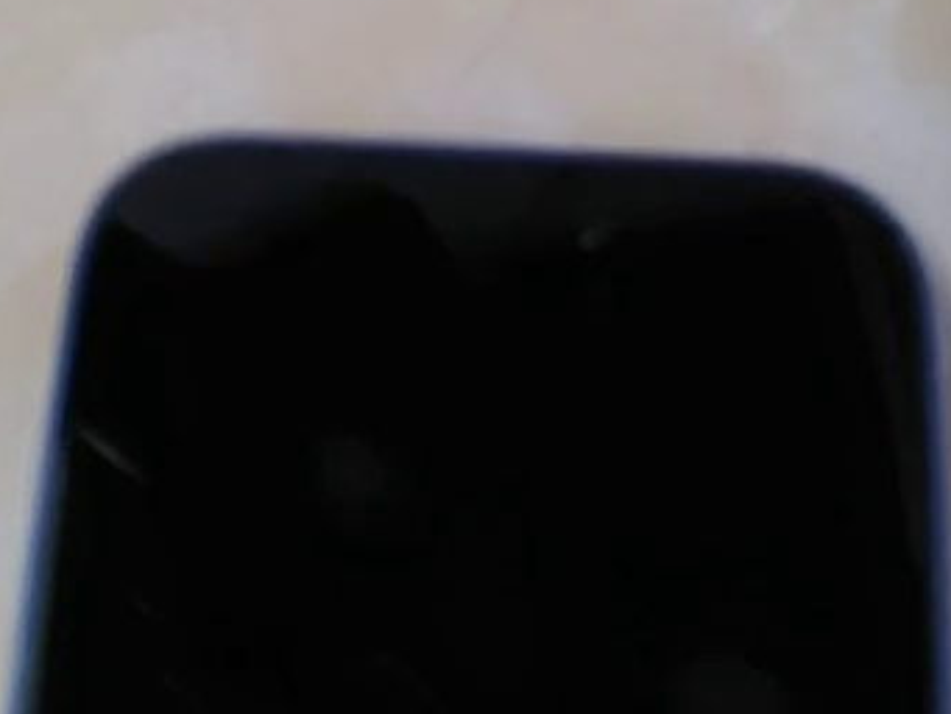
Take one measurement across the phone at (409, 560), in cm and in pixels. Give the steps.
Actual size ≈ 7.5 cm
Edge pixels: (34, 560), (946, 560)
Apparent size = 946 − 34 = 912 px
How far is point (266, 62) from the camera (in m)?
0.13
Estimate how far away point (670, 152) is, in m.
0.13
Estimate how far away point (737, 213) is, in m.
0.11
